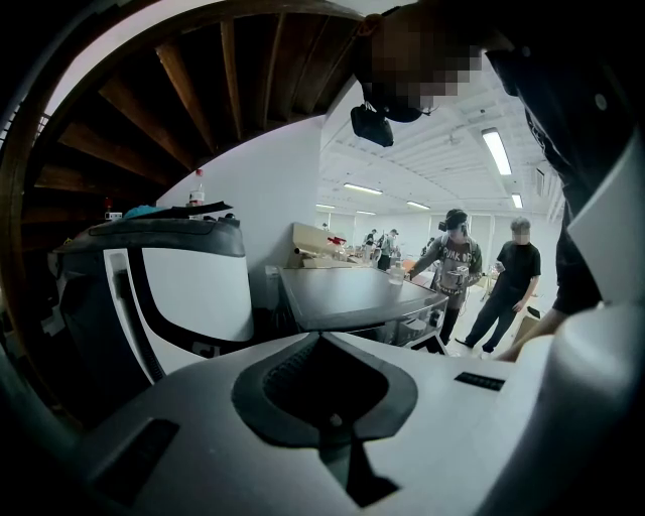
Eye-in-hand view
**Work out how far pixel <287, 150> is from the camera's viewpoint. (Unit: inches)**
The z-distance from the camera to pixel <287, 150> is 57.3 inches.

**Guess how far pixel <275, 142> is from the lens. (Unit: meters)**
Pixel <275, 142> is at a depth of 1.374 meters.

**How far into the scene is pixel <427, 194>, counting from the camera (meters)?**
Pixel <427, 194> lies at roughly 3.872 meters from the camera.

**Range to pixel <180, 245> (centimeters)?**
The distance between the lens and pixel <180, 245> is 27.2 centimeters.

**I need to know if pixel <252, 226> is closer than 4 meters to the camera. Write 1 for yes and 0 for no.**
1

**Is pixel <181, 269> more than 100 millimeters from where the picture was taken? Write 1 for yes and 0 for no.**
1

